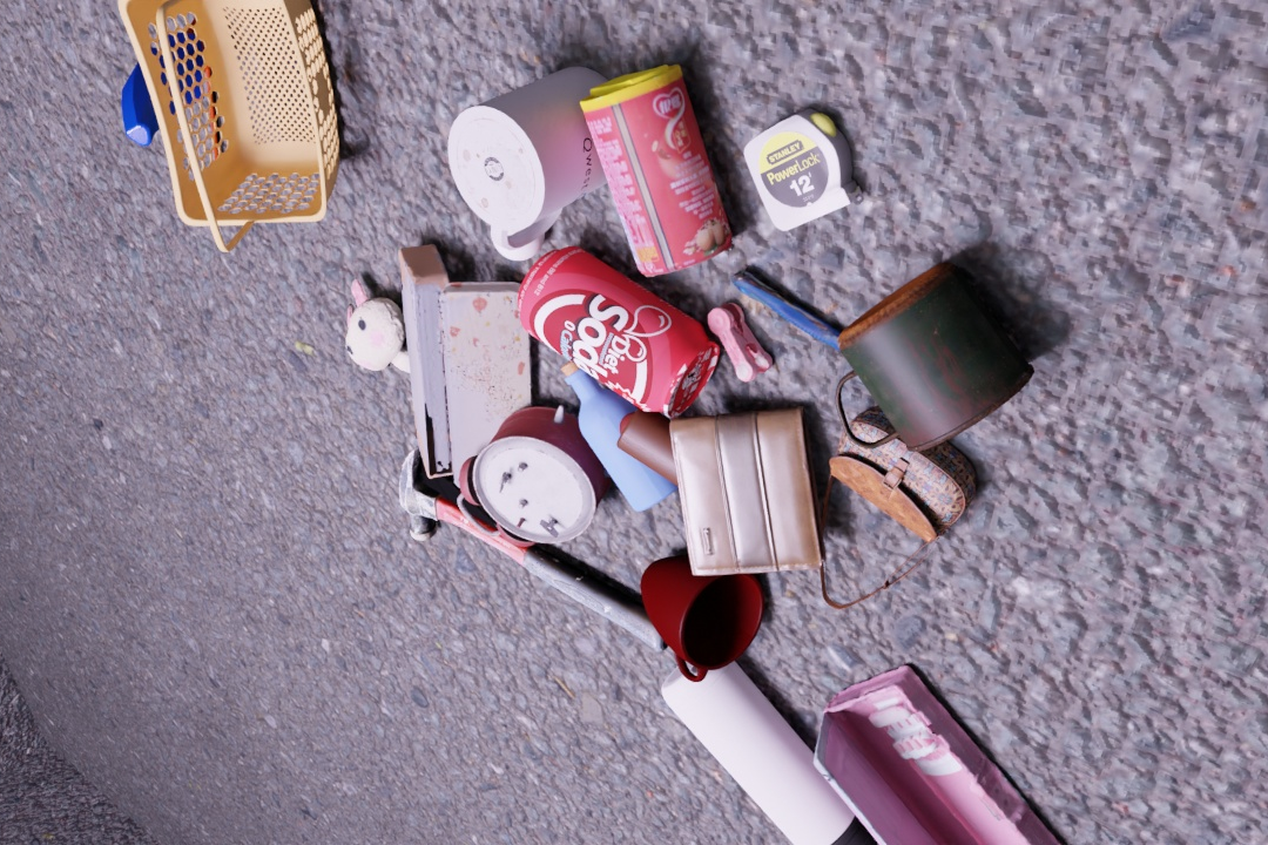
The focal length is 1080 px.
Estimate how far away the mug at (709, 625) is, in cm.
89.1
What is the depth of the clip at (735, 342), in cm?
75.6
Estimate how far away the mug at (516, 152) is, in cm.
74.0
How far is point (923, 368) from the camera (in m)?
0.597
